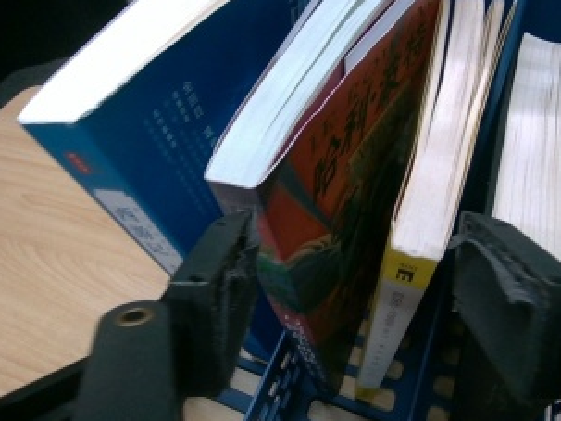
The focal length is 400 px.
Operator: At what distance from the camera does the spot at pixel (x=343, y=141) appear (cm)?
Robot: Approximately 15.0 cm.
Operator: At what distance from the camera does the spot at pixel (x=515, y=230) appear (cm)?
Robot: Approximately 8.4 cm.
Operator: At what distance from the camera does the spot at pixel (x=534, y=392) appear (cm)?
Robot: Approximately 6.7 cm.
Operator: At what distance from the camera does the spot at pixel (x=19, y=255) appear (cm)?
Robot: Approximately 44.2 cm.
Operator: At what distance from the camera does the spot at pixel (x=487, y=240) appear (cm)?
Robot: Approximately 8.4 cm.
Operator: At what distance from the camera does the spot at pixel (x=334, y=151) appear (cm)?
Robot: Approximately 14.6 cm.
